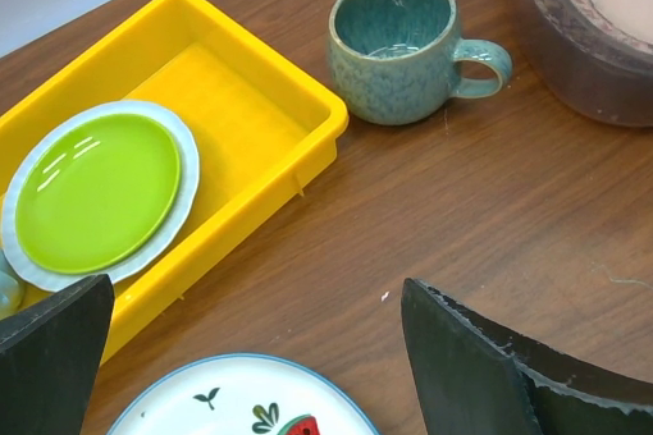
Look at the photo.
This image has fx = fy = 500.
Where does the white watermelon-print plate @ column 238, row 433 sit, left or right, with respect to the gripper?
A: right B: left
B

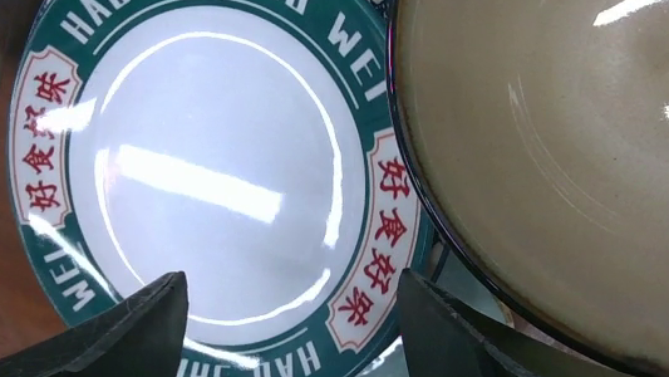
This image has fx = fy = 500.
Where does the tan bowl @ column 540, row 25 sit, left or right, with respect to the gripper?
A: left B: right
B

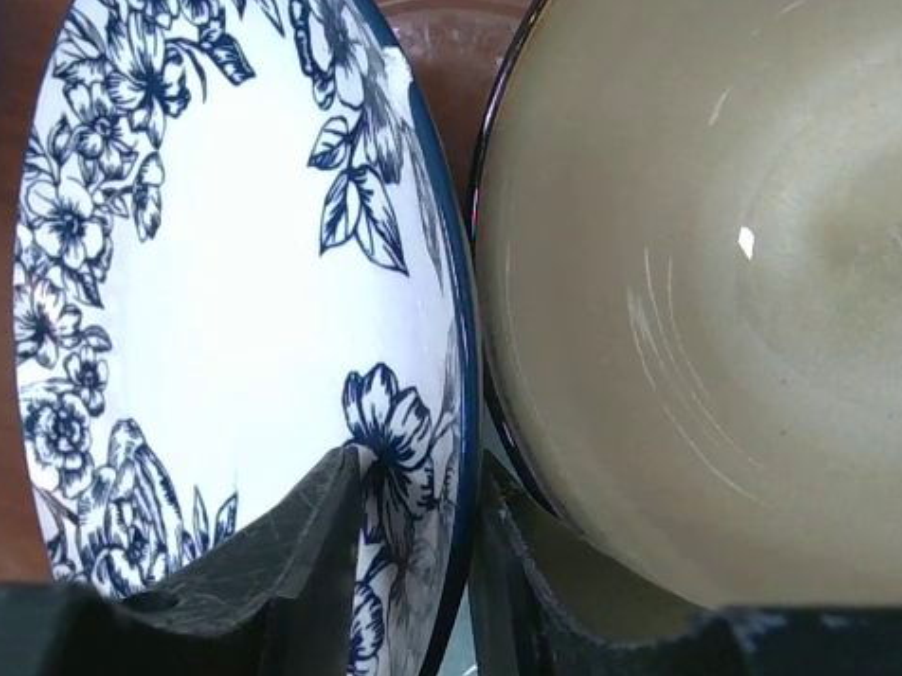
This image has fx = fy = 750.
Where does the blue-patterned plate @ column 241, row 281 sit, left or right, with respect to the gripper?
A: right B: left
B

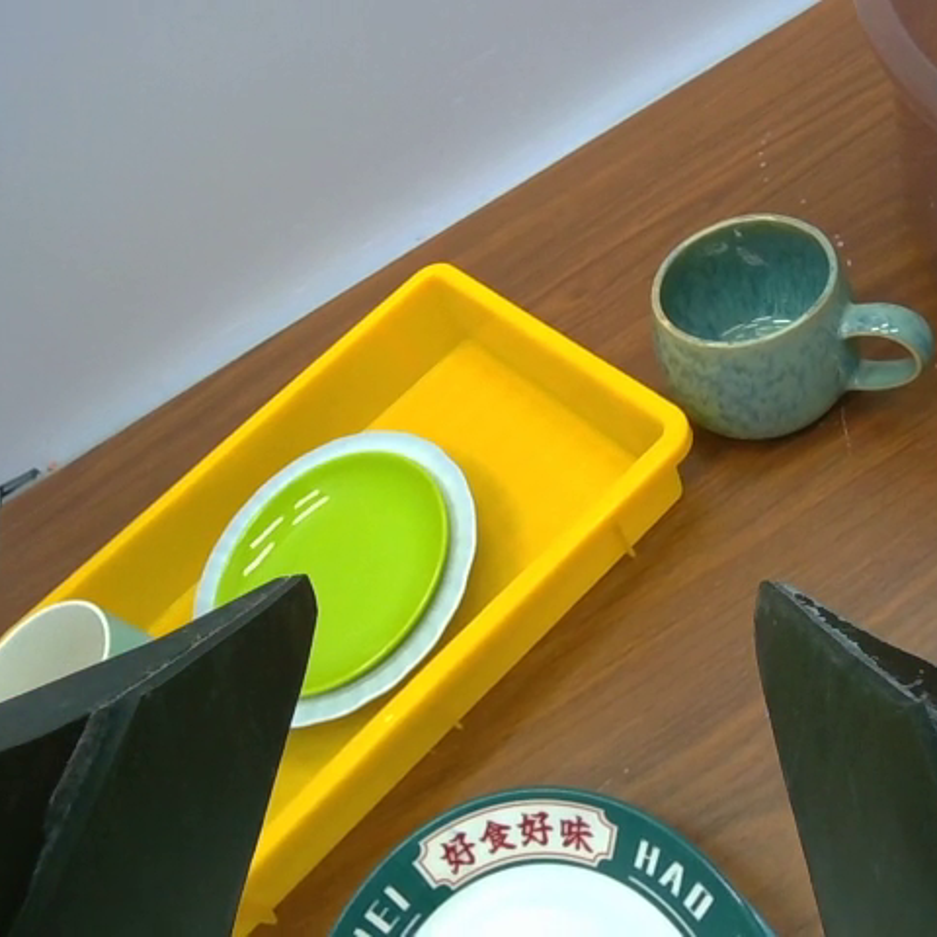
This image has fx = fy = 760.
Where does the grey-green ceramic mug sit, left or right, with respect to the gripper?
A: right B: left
A

